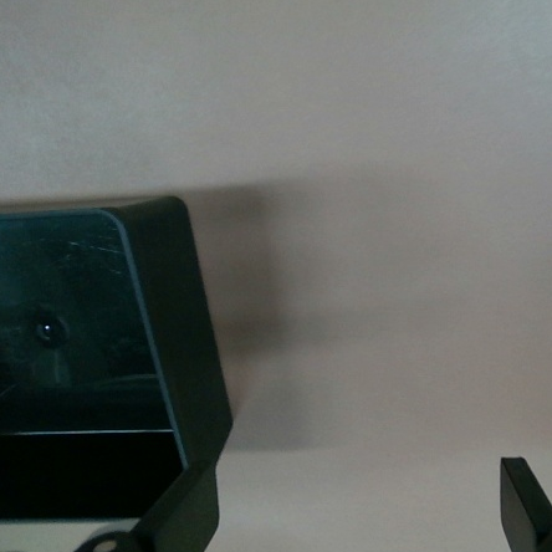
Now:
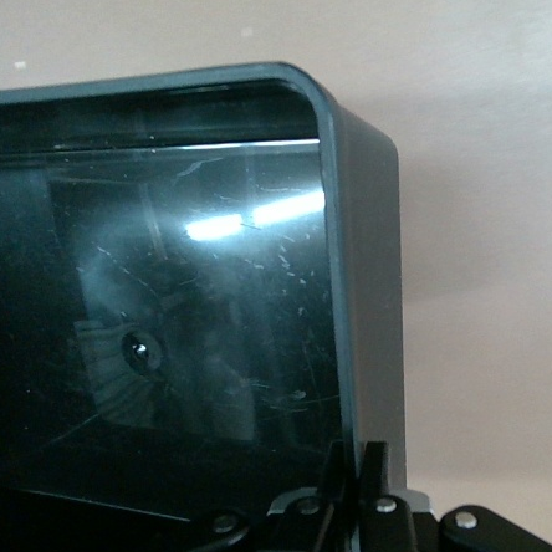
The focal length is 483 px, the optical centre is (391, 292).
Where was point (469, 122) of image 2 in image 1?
out of view
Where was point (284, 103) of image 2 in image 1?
moved
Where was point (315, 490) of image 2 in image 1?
on the gripper
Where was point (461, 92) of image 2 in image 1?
out of view
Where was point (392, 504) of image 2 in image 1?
on the gripper
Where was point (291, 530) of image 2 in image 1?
on the gripper
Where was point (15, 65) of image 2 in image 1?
out of view
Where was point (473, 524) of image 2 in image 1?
on the gripper
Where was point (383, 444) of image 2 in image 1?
on the gripper
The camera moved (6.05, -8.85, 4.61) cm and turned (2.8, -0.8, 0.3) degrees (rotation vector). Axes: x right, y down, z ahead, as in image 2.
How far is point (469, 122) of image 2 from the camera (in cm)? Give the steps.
Match in image 1: out of view, so can't triangulate
Depth ≈ 26.6 cm
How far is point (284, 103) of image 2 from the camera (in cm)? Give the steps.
Match in image 1: it moved, so can't triangulate
Depth ≈ 13.2 cm
